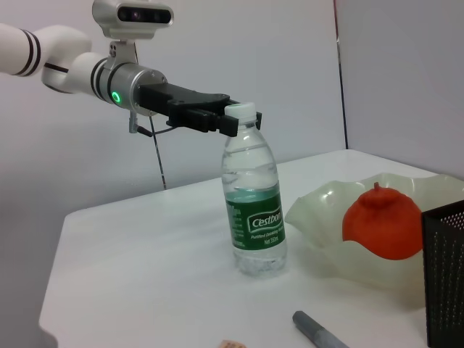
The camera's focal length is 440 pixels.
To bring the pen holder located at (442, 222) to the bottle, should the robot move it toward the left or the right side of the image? Left.
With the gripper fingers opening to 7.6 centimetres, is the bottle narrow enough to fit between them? Yes.
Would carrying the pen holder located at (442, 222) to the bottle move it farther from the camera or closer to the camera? Farther.
